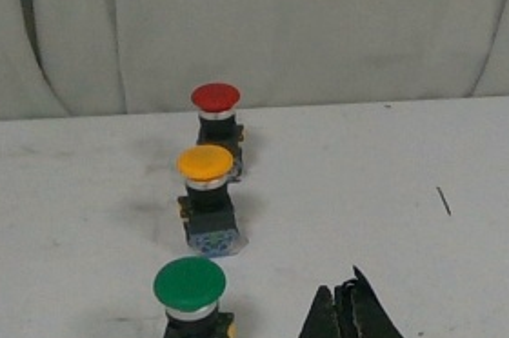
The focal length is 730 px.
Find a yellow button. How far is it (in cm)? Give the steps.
Location: (202, 164)
Edges: (177, 163), (233, 163)
Span in the image = 233 - 177 = 56 px
Real span ≈ 3.8 cm
Distance from the camera = focal length × real span / span in the image = 730 × 3.8 / 56 = 49.5 cm
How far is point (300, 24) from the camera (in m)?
0.635
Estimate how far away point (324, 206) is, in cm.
55.9
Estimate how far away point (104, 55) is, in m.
0.642
